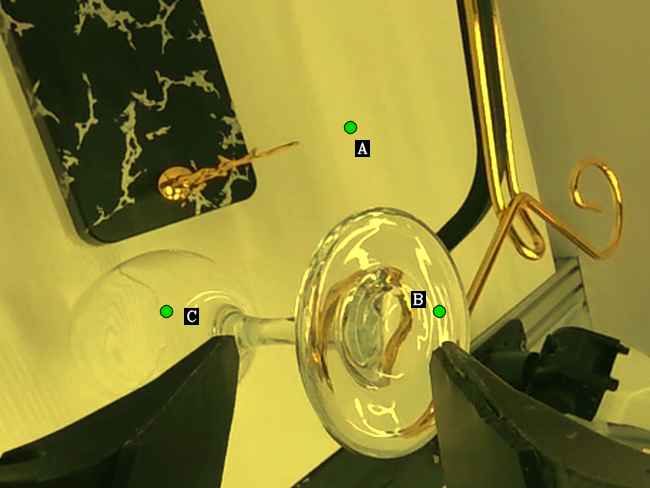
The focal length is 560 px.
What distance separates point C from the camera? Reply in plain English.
The depth is 0.39 metres.
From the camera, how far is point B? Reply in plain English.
0.17 metres, roughly.
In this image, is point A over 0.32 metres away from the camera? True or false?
True
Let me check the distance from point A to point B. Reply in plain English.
That's roughly 0.39 metres.
